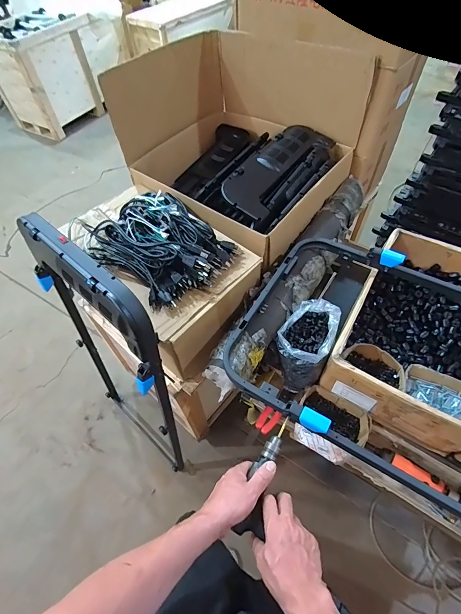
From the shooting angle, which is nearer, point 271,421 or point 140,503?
point 271,421

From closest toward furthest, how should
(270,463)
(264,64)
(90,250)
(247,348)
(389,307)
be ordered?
(270,463), (247,348), (90,250), (389,307), (264,64)

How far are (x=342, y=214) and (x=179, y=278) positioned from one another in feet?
1.988

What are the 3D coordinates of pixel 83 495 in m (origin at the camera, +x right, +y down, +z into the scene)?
(-0.651, 0.834, 1.402)

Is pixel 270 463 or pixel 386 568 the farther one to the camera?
pixel 386 568

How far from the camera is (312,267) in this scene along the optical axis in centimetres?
88.9

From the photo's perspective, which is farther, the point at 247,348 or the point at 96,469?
the point at 96,469

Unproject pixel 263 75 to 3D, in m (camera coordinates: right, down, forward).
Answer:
(0.115, -0.816, 1.114)

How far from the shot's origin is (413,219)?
73.49 inches

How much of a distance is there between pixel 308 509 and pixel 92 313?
1187 millimetres

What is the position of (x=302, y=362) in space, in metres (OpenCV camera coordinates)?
(0.178, 0.137, 0.781)

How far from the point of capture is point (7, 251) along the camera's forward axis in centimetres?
226.0

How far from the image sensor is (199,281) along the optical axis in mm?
809

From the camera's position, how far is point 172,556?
17.56 inches

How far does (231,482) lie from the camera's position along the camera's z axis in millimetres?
547

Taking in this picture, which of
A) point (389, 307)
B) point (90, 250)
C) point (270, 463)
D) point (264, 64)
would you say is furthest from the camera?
point (264, 64)

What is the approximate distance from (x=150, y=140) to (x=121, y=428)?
1278 mm

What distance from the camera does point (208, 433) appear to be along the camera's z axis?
145.1cm

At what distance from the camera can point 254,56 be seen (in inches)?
42.58

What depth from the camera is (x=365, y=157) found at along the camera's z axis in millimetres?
1103

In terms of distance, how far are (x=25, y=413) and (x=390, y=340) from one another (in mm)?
1705

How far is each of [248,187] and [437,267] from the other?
635 millimetres

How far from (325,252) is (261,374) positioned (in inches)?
16.31
